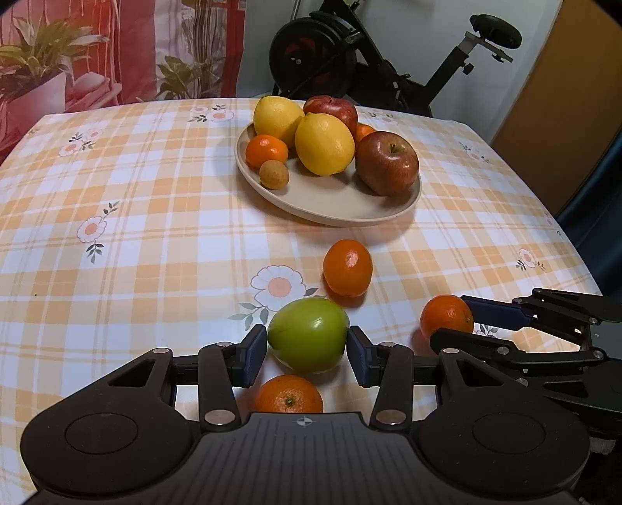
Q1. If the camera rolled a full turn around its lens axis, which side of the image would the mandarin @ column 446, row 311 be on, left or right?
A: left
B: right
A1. B: right

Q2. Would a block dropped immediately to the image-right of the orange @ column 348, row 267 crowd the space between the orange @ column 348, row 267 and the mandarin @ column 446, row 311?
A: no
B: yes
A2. B: yes

